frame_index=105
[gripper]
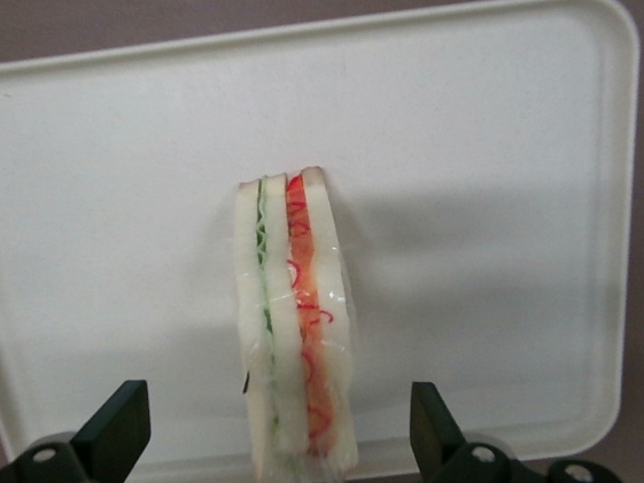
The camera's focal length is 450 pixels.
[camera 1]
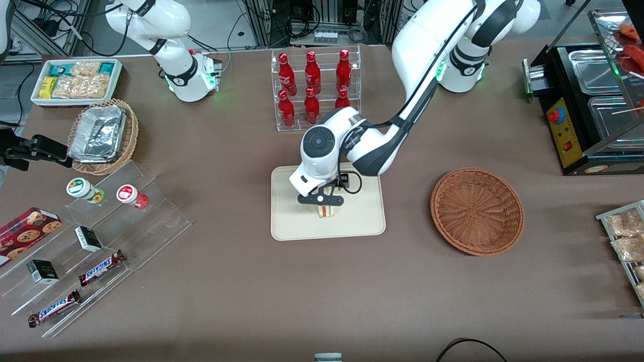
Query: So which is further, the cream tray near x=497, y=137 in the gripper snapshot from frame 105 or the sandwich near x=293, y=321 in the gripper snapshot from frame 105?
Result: That would be the cream tray.
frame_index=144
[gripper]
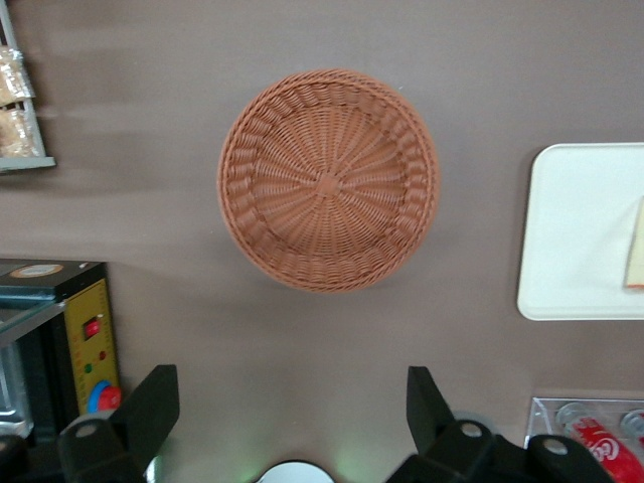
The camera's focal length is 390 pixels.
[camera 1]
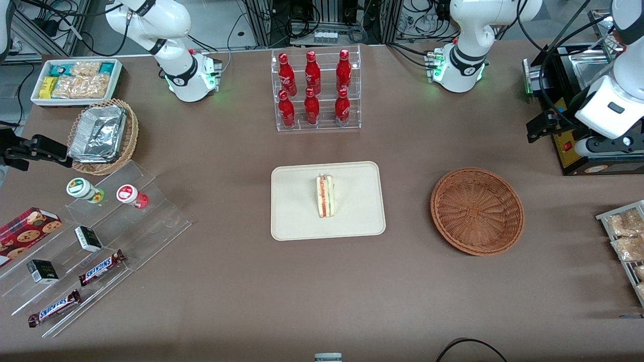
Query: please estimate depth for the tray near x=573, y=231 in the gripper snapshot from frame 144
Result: Approximately 57.6 cm.
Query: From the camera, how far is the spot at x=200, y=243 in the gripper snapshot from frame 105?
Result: 25.1 cm or so.
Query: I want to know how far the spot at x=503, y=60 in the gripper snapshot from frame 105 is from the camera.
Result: Its depth is about 23.2 cm.
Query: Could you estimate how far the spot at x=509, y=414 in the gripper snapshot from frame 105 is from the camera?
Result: Looks like 28.0 cm.
